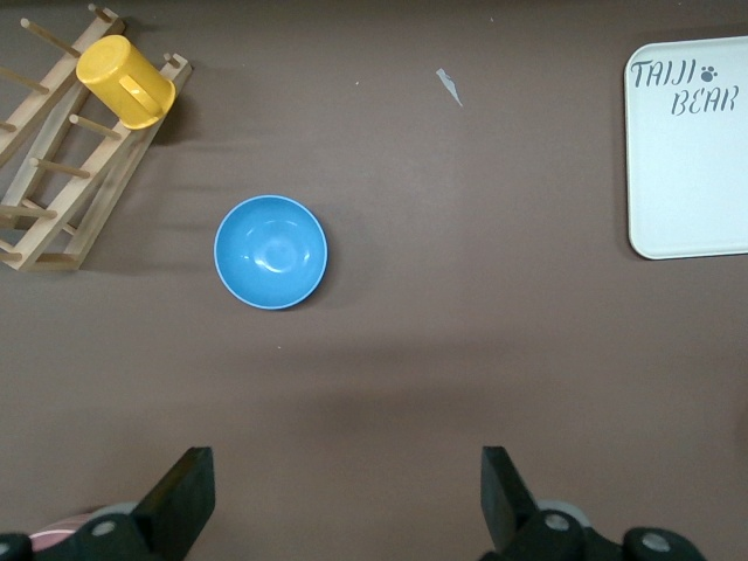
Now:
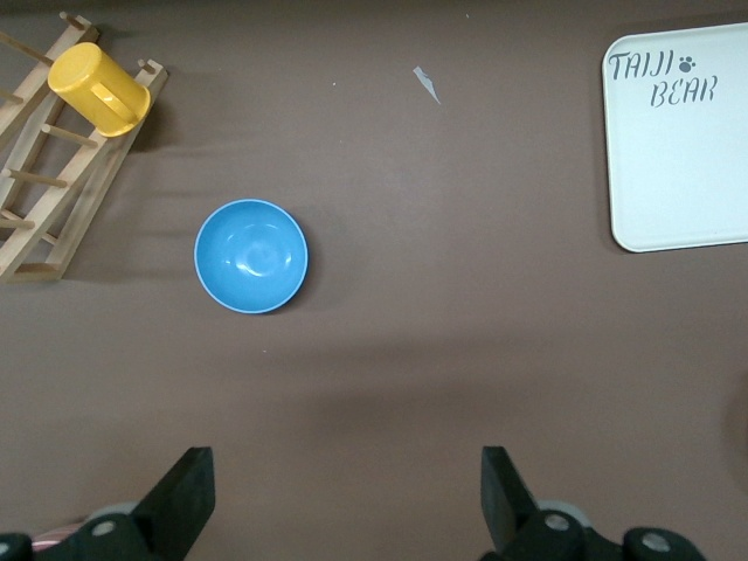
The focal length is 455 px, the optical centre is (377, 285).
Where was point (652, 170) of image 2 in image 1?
[671, 178]
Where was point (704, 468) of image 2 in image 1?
[714, 476]
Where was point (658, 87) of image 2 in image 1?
[679, 95]
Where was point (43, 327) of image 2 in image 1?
[59, 317]
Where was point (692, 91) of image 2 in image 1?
[713, 101]
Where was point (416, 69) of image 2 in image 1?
[439, 71]
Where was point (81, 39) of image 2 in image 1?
[108, 31]
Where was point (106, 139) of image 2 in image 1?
[130, 131]
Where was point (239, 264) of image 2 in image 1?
[257, 260]
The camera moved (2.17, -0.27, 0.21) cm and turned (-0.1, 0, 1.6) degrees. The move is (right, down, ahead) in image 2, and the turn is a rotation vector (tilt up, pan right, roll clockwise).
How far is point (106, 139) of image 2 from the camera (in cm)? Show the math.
Match in image 1: (130, 131)
Lens distortion: small
Corrected for the turn = (130, 131) rotated by (0.1, 0, -1.6) degrees = (126, 137)
Disparity in x = 126 − 106 = 20 px
Pixels from centre = 126 − 377 = -251 px
Depth = (focal length × move right − pixels from centre × move ahead) / disparity = (455 × 2.17 − (-251) × 0.21) / 20 = (987.35 − (-52.71)) / 20 = 1040.06 / 20 = 52.0 cm
